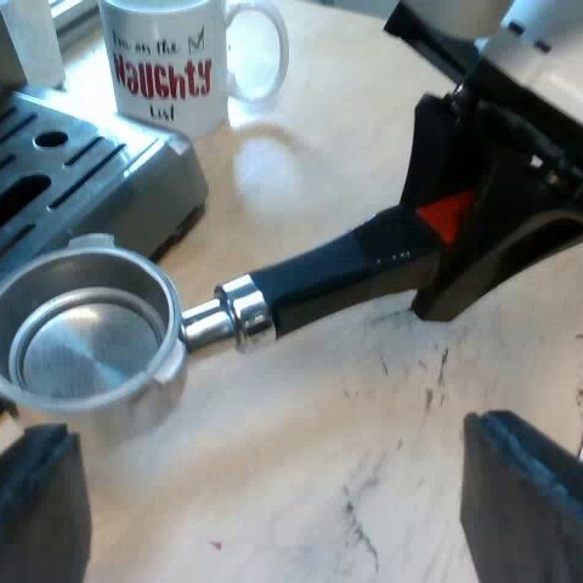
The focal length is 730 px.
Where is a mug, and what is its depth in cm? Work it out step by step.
Pixel: (167, 61)
Edges: (111, 68), (287, 68)
Size in pixels = 287 − 111 = 176 px
Actual size ≈ 12.1 cm
Depth = focal length × actual size ÷ size in pixels = 730 × 12.1 ÷ 176 = 50.2 cm
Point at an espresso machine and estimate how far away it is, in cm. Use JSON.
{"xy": [3, 194], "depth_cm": 38.4}
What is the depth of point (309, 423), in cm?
35.2
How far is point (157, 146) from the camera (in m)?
0.41
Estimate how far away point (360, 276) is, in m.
0.26
